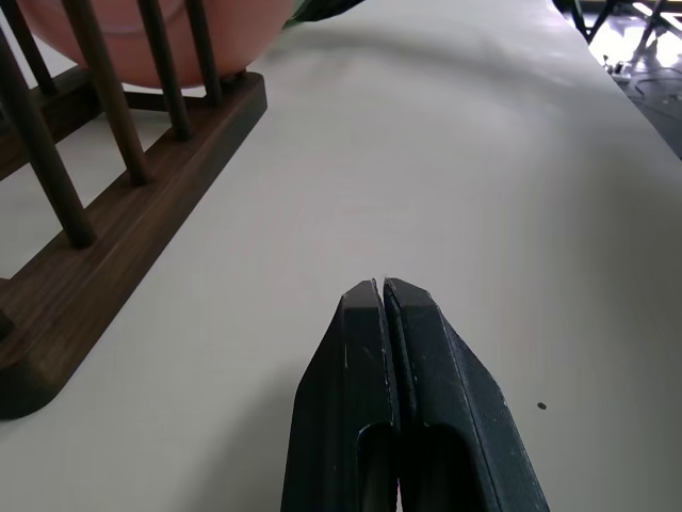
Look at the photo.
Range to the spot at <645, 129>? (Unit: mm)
233 millimeters
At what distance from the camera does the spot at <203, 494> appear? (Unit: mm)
96 millimeters
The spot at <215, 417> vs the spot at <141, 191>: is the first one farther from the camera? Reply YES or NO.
NO
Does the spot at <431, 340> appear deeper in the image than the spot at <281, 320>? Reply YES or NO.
NO
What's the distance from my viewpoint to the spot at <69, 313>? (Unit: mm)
114 millimeters
